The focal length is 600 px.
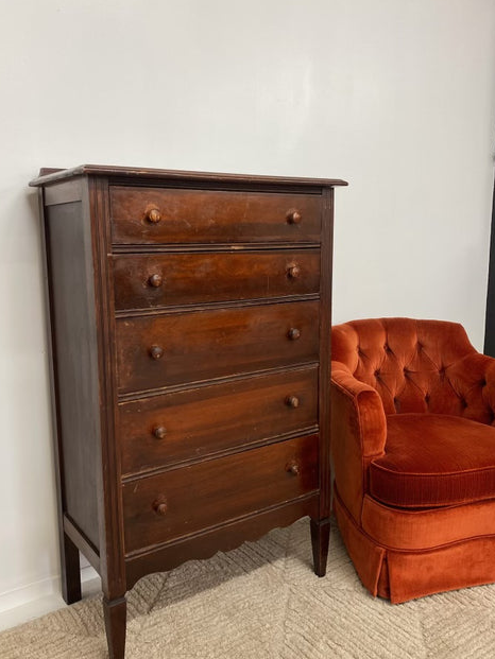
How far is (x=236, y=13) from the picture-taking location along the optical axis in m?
2.31

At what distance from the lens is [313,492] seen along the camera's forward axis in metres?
2.17

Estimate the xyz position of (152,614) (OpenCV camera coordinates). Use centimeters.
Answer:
(-32, 97, 204)

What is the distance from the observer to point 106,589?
1735 millimetres

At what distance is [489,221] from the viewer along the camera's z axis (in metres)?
3.45

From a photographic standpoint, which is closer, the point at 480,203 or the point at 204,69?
the point at 204,69

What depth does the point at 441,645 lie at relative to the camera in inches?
74.7

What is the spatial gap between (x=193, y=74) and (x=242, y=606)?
193 centimetres

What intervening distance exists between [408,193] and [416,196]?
67mm

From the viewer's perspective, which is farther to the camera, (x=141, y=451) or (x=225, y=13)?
(x=225, y=13)

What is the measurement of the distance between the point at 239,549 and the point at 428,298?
1.65 meters

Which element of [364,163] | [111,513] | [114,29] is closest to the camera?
[111,513]

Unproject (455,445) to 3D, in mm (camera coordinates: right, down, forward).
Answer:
(757, 422, 2199)

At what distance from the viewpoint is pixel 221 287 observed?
1829mm

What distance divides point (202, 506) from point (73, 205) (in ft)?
3.29

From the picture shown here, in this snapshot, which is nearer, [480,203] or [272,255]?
[272,255]

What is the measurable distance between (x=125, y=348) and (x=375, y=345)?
4.47 feet

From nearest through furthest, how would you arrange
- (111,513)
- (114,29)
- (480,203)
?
(111,513) < (114,29) < (480,203)

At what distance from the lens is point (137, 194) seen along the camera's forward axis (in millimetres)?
1626

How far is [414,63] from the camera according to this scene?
2921 mm

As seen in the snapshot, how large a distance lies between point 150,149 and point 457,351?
1619mm

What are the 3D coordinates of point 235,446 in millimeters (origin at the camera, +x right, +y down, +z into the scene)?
(-40, 378, 1940)

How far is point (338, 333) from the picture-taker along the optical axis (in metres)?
2.58
